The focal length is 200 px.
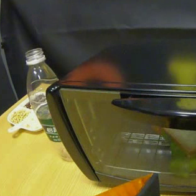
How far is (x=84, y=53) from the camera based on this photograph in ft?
2.194

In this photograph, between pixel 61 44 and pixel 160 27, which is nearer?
pixel 160 27

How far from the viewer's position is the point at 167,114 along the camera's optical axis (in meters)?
0.135

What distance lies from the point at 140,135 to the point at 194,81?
0.081 metres

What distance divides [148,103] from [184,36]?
44.6 cm

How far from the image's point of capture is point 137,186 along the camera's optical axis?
0.127 metres

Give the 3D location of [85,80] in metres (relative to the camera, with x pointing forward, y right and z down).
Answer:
(0.201, -0.013, -0.020)

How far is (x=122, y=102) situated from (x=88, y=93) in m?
0.037

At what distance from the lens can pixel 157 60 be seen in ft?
0.717

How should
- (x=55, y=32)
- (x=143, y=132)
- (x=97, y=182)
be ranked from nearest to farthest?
1. (x=143, y=132)
2. (x=97, y=182)
3. (x=55, y=32)

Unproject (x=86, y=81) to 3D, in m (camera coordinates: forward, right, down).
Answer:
(0.196, -0.012, -0.017)

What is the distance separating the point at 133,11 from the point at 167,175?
508mm

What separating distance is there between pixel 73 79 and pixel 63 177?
215mm

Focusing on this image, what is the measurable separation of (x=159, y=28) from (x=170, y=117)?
0.471 m

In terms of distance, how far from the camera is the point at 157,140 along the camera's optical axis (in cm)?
18.7

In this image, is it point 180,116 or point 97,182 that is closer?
point 180,116

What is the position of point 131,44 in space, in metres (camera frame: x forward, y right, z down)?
(0.305, 0.048, -0.094)

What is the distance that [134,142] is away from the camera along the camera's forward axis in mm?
200

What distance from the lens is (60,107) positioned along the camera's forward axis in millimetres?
211

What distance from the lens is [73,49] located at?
0.680 metres

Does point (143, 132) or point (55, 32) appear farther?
point (55, 32)

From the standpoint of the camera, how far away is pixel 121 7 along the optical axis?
547mm

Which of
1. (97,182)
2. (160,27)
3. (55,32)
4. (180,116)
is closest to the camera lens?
(180,116)
